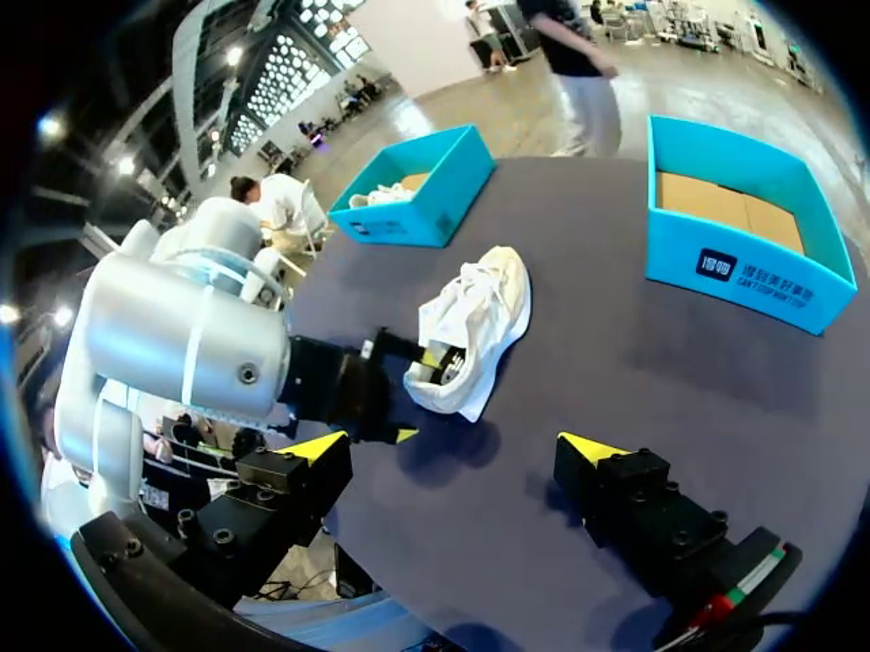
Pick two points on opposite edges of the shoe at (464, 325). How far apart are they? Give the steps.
True span ≈ 13.0 cm
Edge pixels: (424, 304), (506, 348)
Span in pixels = sqrt((506 - 424)^2 + (348 - 304)^2) = 93 px
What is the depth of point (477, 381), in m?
0.384
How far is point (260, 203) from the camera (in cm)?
172.6
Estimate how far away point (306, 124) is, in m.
5.207
